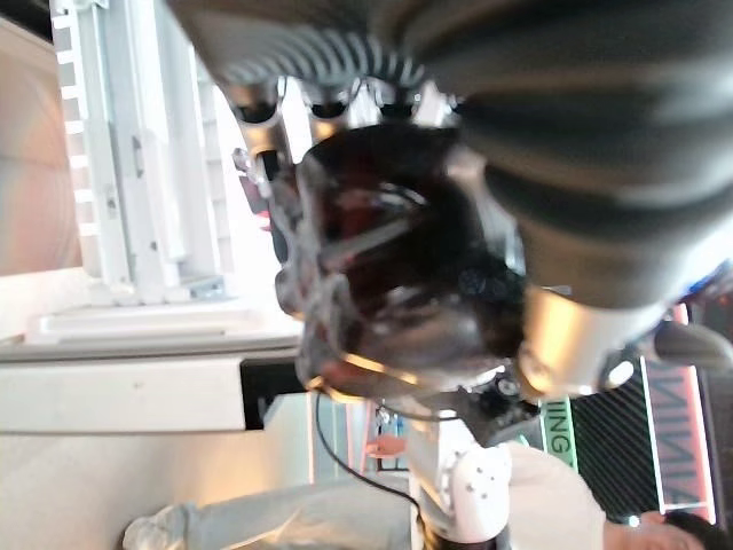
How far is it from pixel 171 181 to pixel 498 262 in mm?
266

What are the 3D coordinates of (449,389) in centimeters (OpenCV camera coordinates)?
(2.0, 2.5, 9.6)

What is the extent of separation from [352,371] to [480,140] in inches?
2.38

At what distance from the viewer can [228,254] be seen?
10.40 inches

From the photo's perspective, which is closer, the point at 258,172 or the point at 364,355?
the point at 364,355

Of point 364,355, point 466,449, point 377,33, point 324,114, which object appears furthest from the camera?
point 466,449

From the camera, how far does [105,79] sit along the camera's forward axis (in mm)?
274

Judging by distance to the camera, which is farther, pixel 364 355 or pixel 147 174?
pixel 147 174

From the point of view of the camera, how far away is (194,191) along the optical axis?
0.266 meters

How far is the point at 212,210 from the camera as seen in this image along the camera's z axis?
26.3cm

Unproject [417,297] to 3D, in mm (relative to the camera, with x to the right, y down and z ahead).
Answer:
(11, 1, 90)

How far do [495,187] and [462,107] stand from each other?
0.049 feet

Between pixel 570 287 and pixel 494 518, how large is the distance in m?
0.230

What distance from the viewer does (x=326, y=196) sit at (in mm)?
91

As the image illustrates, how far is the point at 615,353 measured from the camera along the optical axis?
0.254 ft

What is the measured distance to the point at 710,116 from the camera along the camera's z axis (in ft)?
0.142

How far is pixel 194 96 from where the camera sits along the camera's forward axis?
0.263m

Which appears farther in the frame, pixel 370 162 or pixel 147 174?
pixel 147 174

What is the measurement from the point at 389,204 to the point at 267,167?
69mm

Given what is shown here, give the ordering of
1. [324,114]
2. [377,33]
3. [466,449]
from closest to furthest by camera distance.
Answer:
[377,33] < [324,114] < [466,449]

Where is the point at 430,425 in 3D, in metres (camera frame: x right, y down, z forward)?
(0.036, 0.083, 0.227)

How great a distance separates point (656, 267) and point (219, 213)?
0.265 metres

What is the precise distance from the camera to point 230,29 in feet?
0.219
